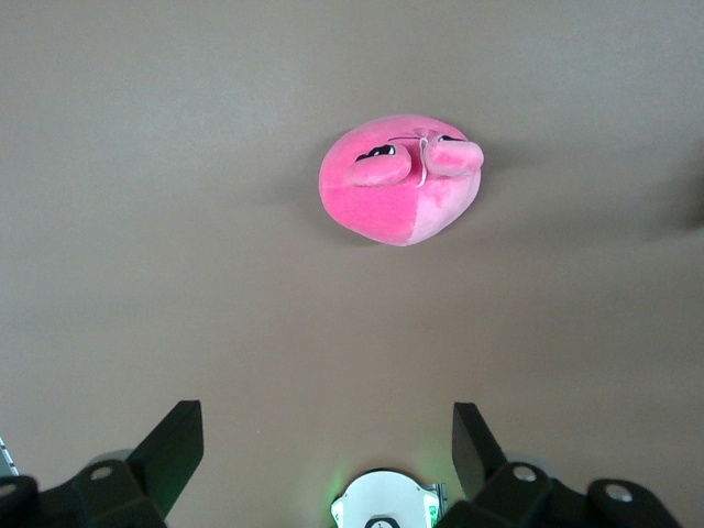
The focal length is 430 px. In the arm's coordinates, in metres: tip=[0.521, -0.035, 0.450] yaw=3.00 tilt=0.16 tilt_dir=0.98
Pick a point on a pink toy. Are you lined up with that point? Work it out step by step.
Pink toy: at (402, 175)
Spot straight below the gripper: (370, 237)
Offset right in the picture ≈ 0.037 m
Offset up in the picture ≈ 0.090 m
Picture right, in the arm's axes = (cos(yaw), sin(yaw)) = (cos(3.00), sin(3.00)) = (-0.990, 0.141)
Picture up, in the arm's axes = (-sin(yaw), cos(yaw)) = (-0.141, -0.990)
Move = offset right × picture right + offset up × picture up = 0.037 × (-0.990, 0.141) + 0.090 × (-0.141, -0.990) = (-0.049, -0.084) m
New position = tip + move = (0.521, -0.035) + (-0.049, -0.084) = (0.472, -0.119) m
Length of the move = √((-0.049)² + (-0.084)²) = 0.097 m
Lined up (within 0.02 m)? 0.097 ≥ 0.02, so no
